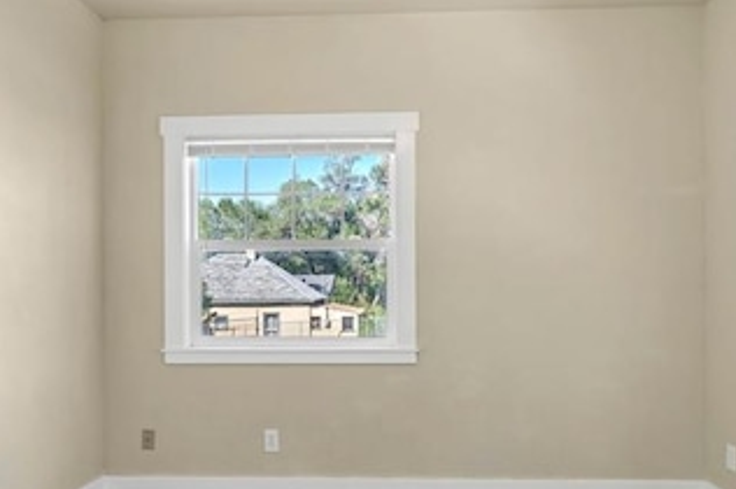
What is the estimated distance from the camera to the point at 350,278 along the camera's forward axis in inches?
166

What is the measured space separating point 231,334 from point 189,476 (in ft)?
2.62

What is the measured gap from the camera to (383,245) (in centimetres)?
417

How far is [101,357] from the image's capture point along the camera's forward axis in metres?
4.16

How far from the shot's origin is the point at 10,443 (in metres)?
3.22

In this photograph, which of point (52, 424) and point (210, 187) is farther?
point (210, 187)

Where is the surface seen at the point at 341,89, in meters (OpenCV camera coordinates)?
(-0.14, -0.82, 4.16)

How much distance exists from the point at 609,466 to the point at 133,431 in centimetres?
256

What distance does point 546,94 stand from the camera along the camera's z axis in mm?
4088

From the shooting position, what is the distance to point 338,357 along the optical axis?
4112mm

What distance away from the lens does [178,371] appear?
4160 millimetres

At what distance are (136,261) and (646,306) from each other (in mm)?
2753

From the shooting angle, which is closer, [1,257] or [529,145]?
[1,257]

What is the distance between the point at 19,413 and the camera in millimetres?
3296

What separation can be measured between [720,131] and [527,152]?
95cm

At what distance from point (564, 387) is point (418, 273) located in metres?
0.99

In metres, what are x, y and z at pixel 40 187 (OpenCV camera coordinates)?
(-1.50, -0.26, 3.57)

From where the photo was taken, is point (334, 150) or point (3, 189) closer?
point (3, 189)

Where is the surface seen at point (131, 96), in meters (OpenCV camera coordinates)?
(-1.29, -0.80, 4.26)

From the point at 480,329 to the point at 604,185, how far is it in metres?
1.00

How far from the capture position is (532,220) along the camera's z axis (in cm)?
407
